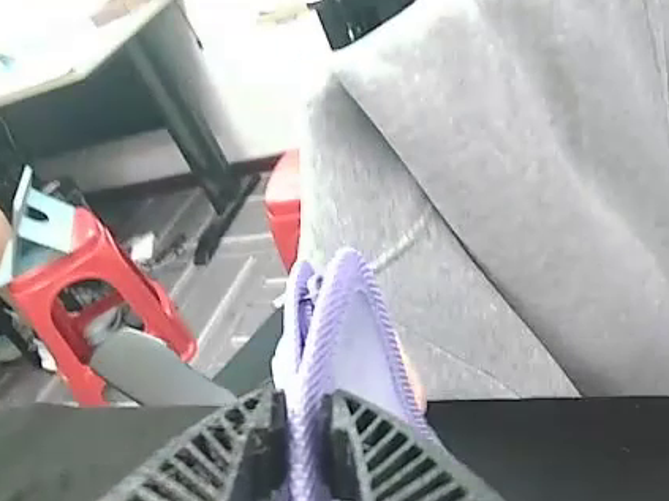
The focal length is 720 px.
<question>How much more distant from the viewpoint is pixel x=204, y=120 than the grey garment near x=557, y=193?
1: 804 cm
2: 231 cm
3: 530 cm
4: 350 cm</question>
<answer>2: 231 cm</answer>
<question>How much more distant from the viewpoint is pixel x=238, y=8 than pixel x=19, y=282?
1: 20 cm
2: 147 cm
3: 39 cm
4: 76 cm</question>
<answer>4: 76 cm</answer>
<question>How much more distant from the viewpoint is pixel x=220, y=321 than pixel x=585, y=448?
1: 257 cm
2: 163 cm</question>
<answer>2: 163 cm</answer>
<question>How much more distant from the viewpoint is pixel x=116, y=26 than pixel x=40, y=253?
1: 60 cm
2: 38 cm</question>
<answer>1: 60 cm</answer>
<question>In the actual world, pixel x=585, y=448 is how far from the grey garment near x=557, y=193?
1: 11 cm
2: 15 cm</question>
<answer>2: 15 cm</answer>
